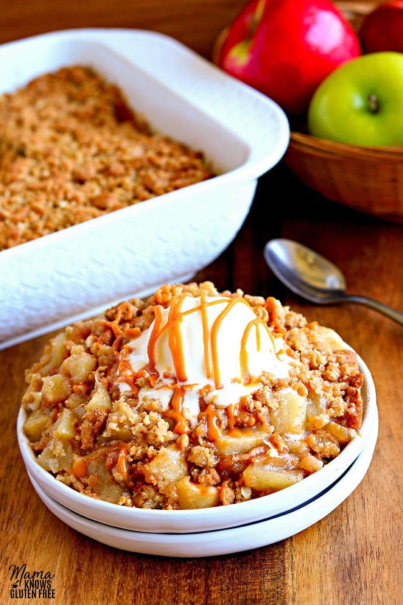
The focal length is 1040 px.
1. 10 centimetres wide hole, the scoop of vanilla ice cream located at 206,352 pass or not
yes
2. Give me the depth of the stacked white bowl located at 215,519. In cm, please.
43.9 centimetres
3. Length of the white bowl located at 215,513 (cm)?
14.1 centimetres
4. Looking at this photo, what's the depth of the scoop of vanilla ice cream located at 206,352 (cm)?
46.8 centimetres
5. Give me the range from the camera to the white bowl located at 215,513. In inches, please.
17.2 inches
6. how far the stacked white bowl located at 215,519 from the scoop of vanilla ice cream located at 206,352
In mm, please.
75 millimetres
